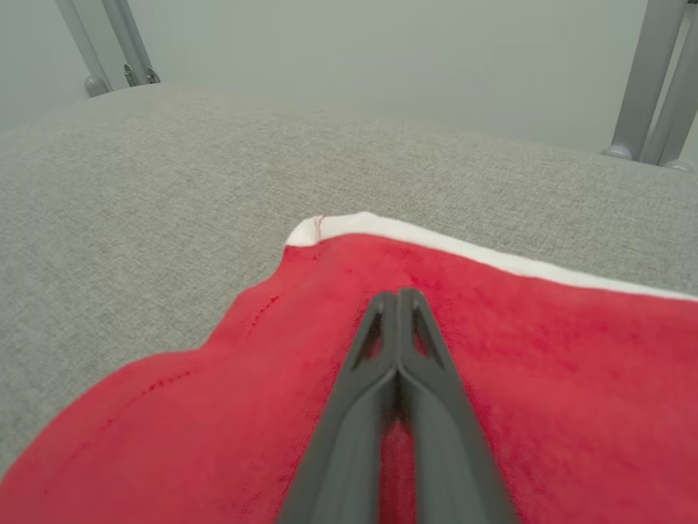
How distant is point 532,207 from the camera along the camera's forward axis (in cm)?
21.1

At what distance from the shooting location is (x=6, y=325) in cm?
19.4

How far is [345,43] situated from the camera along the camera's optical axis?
67.9cm

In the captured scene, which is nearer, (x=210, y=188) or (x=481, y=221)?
(x=481, y=221)

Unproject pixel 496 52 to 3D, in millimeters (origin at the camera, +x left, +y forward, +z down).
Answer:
(-187, 544, -266)

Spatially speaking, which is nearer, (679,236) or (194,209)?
(679,236)

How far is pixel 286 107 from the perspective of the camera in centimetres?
36.8

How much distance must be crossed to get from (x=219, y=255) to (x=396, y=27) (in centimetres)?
53.3

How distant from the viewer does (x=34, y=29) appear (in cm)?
87.2

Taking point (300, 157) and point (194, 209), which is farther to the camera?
point (300, 157)

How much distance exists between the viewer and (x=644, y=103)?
47.0cm

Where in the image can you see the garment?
(612, 412)

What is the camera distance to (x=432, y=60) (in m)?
0.605

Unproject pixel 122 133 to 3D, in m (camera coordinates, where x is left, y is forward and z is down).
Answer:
(0.178, 0.356, -0.101)

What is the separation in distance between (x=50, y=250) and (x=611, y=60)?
55.3cm

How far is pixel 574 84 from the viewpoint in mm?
507

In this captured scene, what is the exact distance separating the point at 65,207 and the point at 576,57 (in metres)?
0.526

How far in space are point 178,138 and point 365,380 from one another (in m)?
0.306
